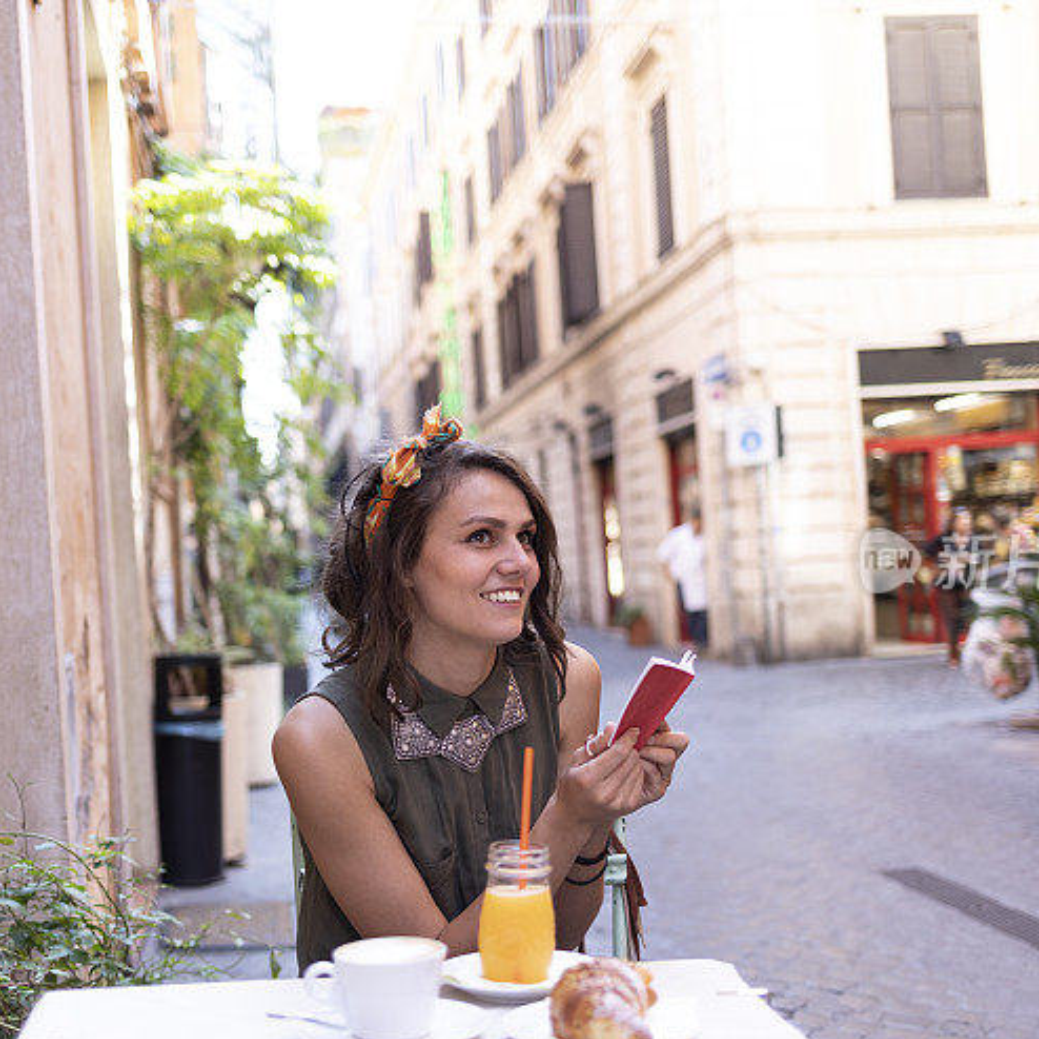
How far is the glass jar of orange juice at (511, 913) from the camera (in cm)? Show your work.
Edge pixels: (516, 841), (516, 984)
Real span ~ 17.4 cm
Span in pixels = 984 - 841 = 143 px
Focal length ~ 1560 px
Distance from the camera = focal length * real span / span in pixels = 1560 * 17.4 / 143 = 189.8 cm
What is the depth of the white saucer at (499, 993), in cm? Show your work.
Edge pixels: (445, 961), (588, 957)
Real span ~ 17.3 cm
Span in pixels = sqrt((588 - 445)**2 + (961 - 957)**2) = 143 px
Distance from the camera = focal length * real span / span in pixels = 1560 * 17.3 / 143 = 188.7 cm
